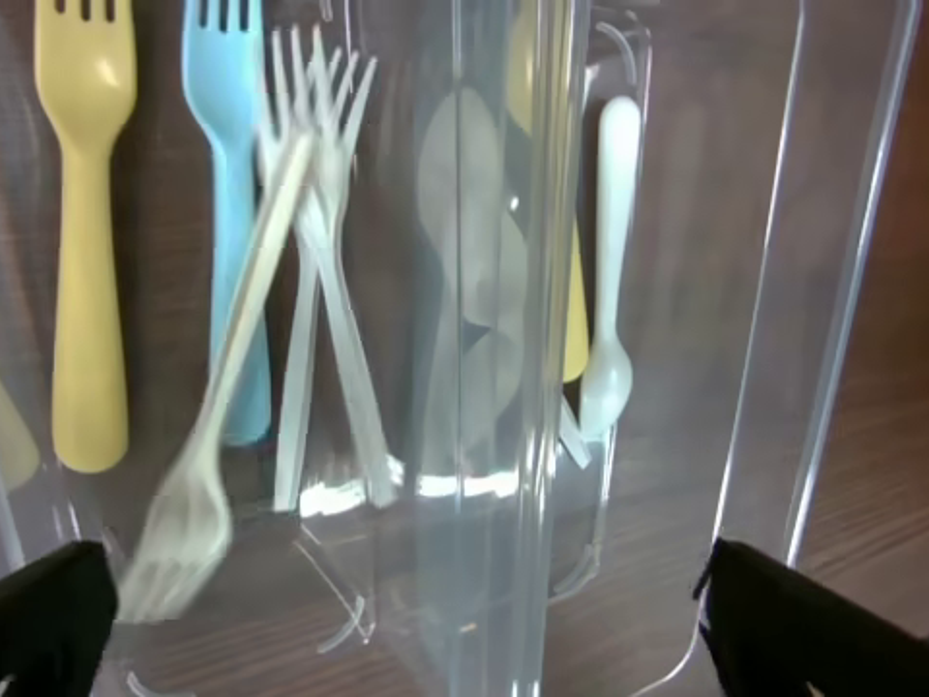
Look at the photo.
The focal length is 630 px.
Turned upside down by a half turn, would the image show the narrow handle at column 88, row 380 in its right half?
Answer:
yes
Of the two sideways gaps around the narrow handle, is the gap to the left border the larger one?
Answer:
no
